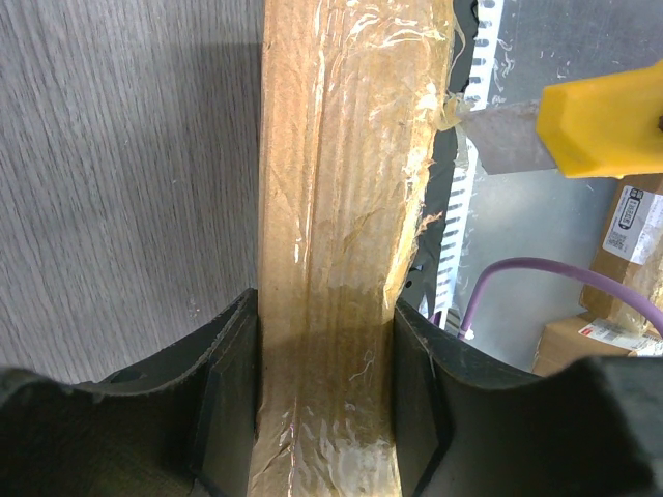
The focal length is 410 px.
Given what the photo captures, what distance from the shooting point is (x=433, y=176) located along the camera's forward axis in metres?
0.276

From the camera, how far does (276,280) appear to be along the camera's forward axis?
4.52 inches

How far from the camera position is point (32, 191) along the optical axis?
161 mm

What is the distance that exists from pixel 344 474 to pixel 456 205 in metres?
0.227

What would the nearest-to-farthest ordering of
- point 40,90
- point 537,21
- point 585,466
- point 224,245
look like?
point 585,466 < point 40,90 < point 224,245 < point 537,21

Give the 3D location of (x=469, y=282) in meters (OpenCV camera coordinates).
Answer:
(0.121, 0.028, 0.357)

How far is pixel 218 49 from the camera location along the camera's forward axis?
0.582ft

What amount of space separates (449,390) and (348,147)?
0.217ft

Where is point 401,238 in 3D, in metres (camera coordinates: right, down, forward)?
(0.019, -0.003, 0.113)

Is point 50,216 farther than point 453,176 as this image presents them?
No

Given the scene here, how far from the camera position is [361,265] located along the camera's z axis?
0.113m

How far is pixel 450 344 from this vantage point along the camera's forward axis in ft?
0.302

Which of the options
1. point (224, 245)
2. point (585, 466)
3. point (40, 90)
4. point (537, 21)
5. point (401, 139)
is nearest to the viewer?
point (585, 466)

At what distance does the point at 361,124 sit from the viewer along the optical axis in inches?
4.21

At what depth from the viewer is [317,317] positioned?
11.5cm

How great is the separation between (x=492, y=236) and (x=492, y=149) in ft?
0.838

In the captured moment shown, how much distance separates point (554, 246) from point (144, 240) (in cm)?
38.8

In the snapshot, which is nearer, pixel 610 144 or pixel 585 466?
pixel 585 466

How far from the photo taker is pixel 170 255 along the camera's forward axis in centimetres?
20.3

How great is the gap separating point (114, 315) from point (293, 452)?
0.414 feet

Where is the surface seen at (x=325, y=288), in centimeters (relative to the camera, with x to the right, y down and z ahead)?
(-0.2, 1.0, 11.4)

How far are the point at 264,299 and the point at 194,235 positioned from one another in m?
0.105

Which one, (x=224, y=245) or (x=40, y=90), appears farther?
(x=224, y=245)
